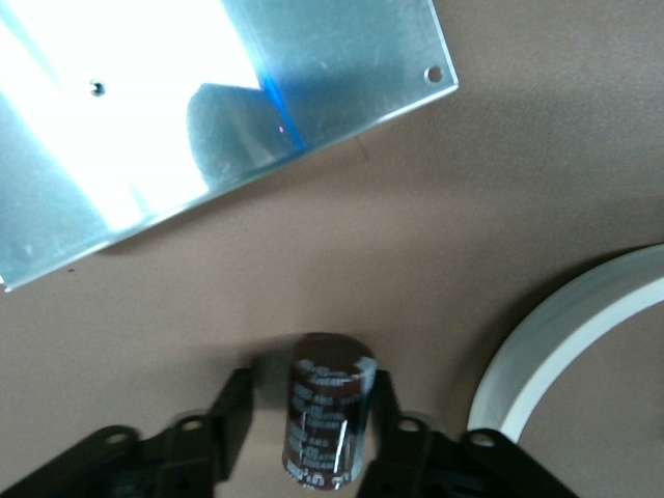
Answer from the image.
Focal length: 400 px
What's the depth of the electrolytic capacitor seen at [329, 409] in this frame?
5.1 inches
What's the straight distance from the electrolytic capacitor seen at [329, 409] over to the spot at [304, 264]?
2.0 inches
is the camera less than 8.5 inches away from the spot at [250, 331]
(Y/N)
Y
The spot at [389, 300] is how far from the camera?
5.9 inches
